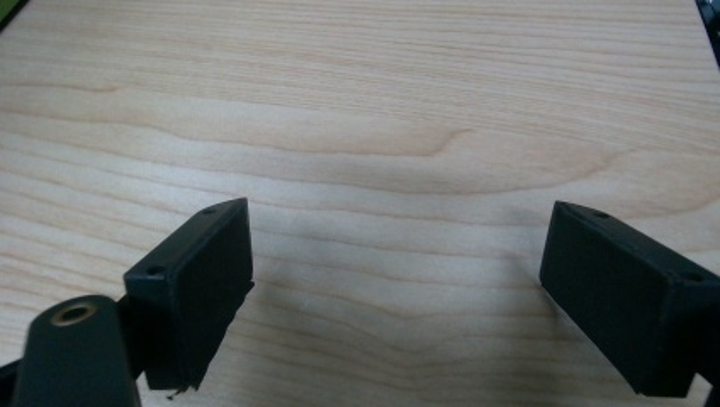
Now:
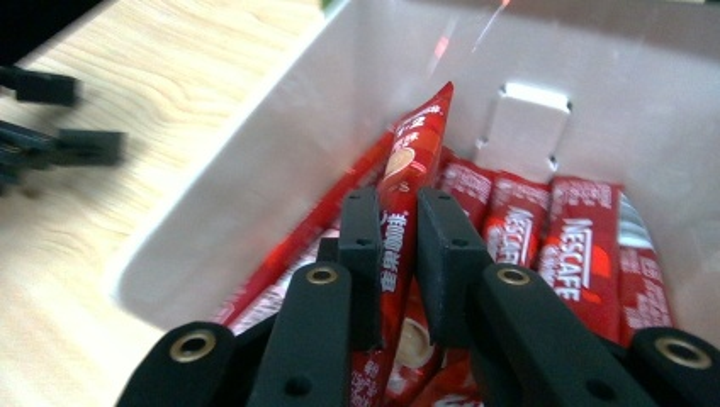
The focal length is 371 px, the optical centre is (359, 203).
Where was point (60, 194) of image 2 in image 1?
out of view
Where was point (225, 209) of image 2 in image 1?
out of view
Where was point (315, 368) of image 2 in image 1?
on the gripper
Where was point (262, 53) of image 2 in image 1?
out of view
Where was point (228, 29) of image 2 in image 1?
out of view
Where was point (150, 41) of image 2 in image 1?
out of view
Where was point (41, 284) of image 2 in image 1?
out of view
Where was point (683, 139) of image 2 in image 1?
out of view
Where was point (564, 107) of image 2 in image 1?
out of view
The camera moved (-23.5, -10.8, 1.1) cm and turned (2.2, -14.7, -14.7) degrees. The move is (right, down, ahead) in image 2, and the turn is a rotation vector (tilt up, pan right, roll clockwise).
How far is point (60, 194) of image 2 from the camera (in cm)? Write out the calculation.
Match in image 1: out of view, so can't triangulate
Estimated depth ≈ 25.3 cm
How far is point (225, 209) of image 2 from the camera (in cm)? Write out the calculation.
Match in image 1: out of view, so can't triangulate
Estimated depth ≈ 10.4 cm
